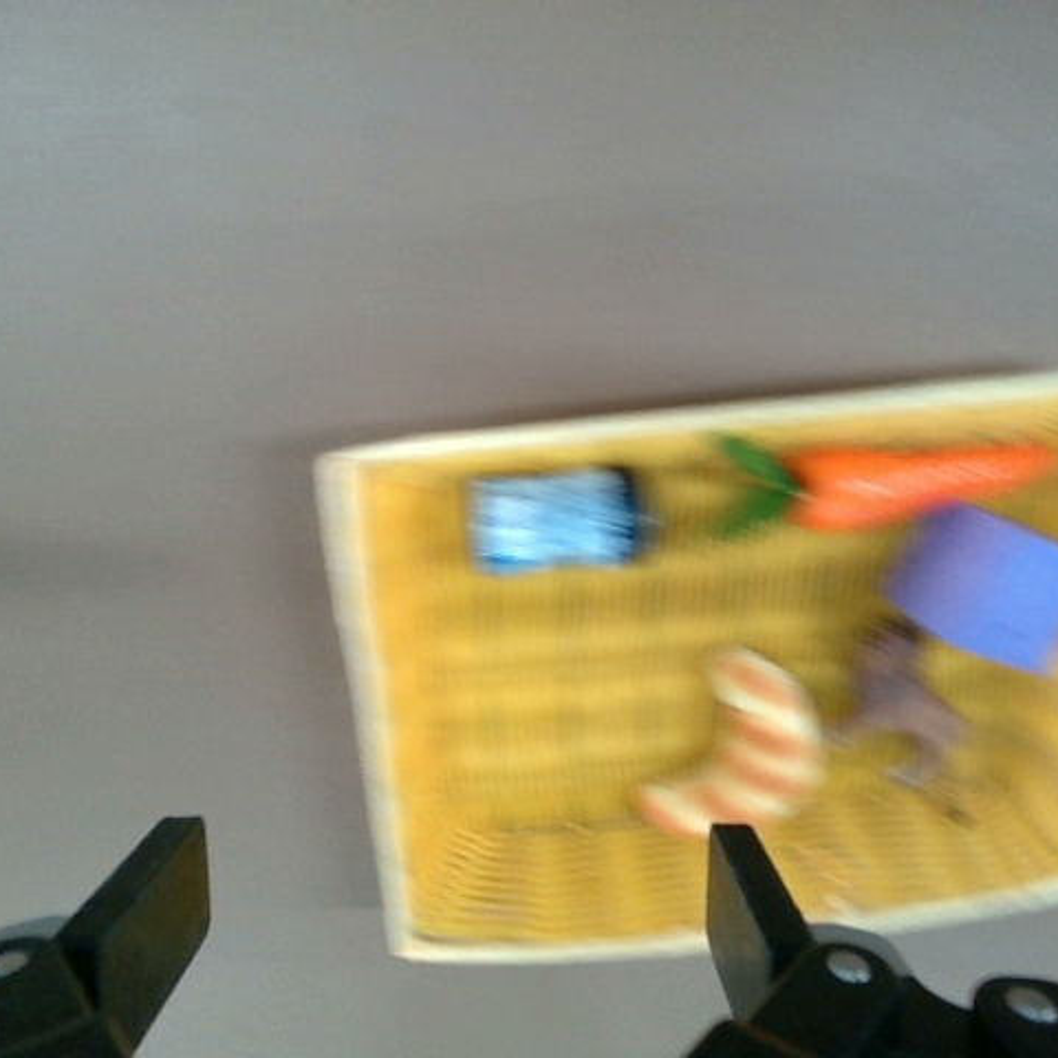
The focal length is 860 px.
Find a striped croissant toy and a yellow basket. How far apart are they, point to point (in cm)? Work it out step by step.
Striped croissant toy: pixel (765, 765), depth ≈ 45.2 cm
Yellow basket: pixel (521, 699), depth ≈ 46.4 cm
Difference in the image plane ≈ 13.4 cm
Depth difference = 46.4 - 45.2 = 1.2 cm
Distance = √(difference in the image plane² + depth difference²) = √(13.4² + 1.2²) = 13.5 cm
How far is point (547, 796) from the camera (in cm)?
48.7
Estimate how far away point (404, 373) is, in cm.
40.6
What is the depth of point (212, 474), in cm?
41.3
